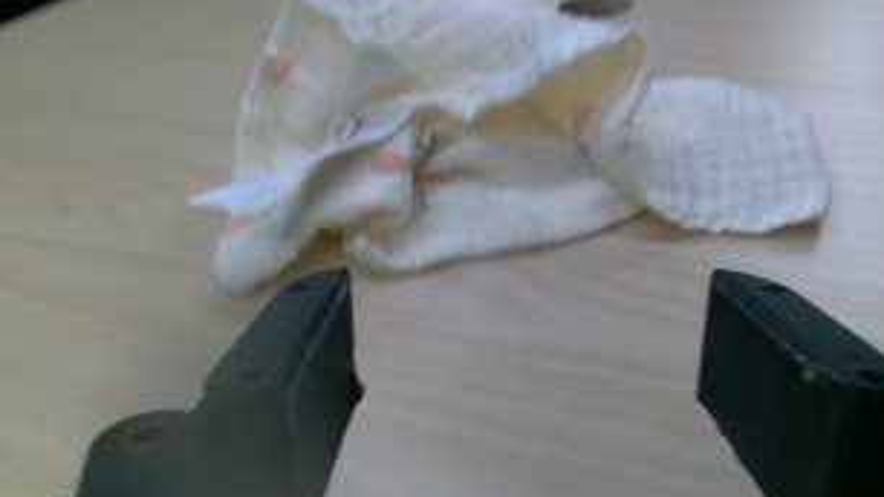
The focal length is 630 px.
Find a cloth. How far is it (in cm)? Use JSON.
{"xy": [463, 131], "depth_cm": 26.3}
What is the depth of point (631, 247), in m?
0.226
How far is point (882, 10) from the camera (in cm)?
34.2
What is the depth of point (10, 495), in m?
0.182
